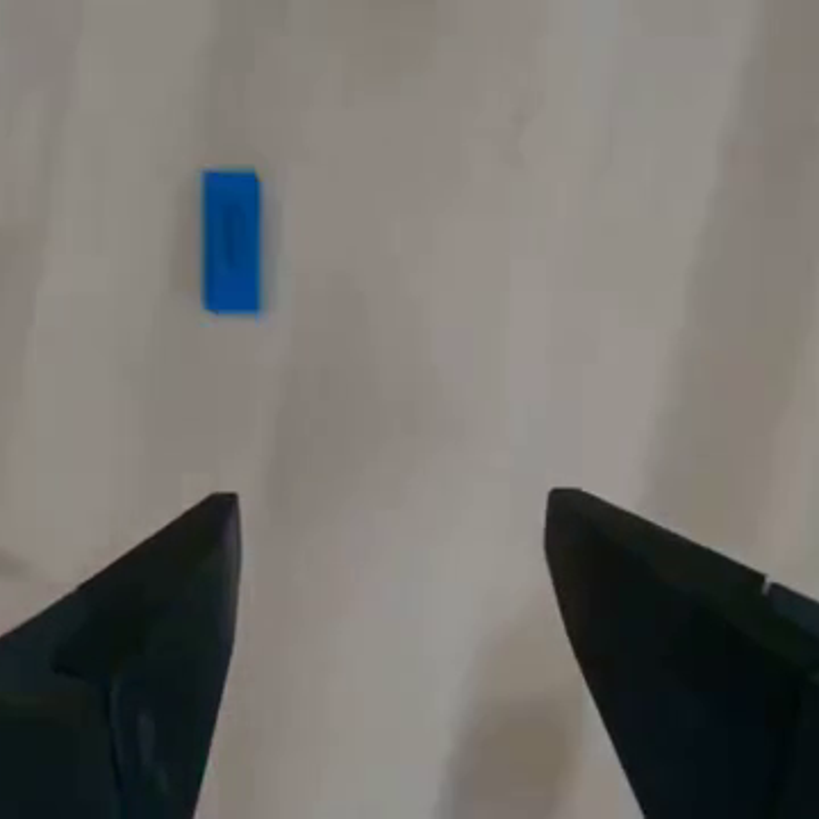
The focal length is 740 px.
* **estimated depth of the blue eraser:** 26.0 centimetres
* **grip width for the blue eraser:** 2.2 centimetres
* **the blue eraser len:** 5.1 centimetres
